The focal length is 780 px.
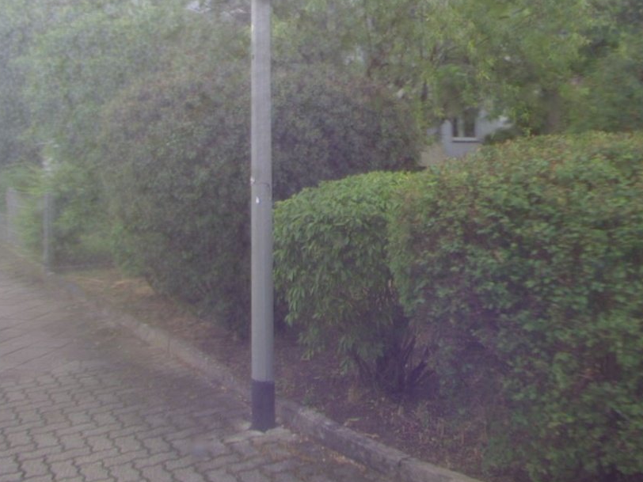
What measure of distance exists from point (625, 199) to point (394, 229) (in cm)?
108

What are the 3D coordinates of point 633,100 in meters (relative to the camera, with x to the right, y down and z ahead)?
(6.31, -2.75, 15.64)

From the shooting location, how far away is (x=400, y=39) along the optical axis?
23.7 feet

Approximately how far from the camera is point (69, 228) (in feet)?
28.7

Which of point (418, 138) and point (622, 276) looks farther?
point (418, 138)

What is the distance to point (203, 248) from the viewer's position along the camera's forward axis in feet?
19.3

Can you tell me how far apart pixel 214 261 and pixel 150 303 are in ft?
8.13

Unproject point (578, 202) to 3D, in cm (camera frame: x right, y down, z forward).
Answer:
(94, -14, 286)

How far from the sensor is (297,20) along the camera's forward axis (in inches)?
236

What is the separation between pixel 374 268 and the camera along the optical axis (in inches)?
164

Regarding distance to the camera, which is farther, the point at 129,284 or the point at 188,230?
the point at 129,284

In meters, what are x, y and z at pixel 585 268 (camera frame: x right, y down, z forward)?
(0.97, 0.09, 2.90)

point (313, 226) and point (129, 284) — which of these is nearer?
point (313, 226)

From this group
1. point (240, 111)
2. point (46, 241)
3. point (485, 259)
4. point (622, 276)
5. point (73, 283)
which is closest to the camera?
point (622, 276)

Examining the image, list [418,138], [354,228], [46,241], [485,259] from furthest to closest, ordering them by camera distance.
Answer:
[46,241]
[418,138]
[354,228]
[485,259]

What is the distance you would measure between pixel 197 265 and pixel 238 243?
50 centimetres

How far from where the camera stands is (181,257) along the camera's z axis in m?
5.56

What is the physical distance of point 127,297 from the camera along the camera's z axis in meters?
7.98

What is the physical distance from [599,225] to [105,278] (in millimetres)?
7177

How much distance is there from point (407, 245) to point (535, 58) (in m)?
5.22

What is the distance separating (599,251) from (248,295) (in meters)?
3.52

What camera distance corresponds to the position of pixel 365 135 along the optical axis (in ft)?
18.0

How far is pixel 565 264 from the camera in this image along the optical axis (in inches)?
111
